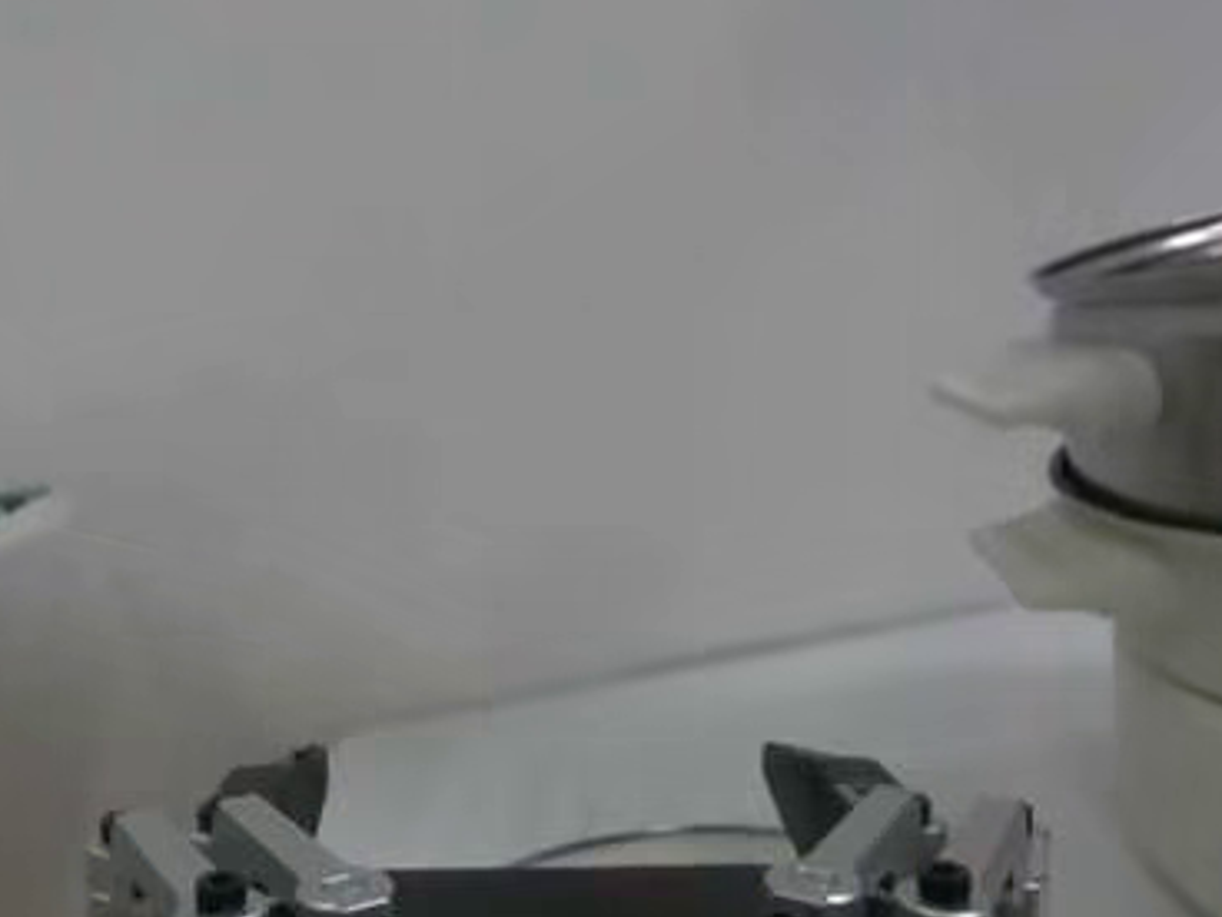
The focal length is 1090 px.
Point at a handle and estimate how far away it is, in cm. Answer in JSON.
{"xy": [1084, 390], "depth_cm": 31.6}
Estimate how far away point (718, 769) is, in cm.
56.0
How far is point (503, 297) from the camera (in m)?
0.688
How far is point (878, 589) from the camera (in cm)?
69.4
